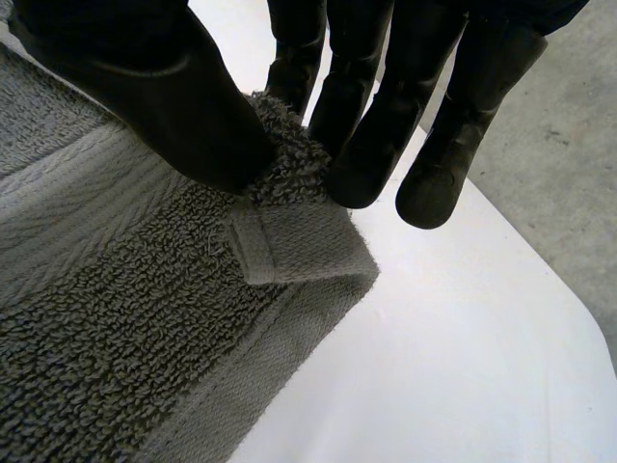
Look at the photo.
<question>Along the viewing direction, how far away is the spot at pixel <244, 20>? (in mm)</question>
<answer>360 millimeters</answer>
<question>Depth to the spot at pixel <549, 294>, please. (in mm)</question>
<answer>435 millimeters</answer>
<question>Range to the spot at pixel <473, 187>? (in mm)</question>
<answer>507 millimeters</answer>
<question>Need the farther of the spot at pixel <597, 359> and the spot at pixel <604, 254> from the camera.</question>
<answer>the spot at pixel <604, 254></answer>
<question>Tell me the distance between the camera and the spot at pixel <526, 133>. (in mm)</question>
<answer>470 millimeters</answer>
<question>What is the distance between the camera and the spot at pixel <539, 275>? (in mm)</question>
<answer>457 millimeters</answer>
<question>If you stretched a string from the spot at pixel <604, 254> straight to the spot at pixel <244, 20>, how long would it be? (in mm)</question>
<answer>511 millimeters</answer>
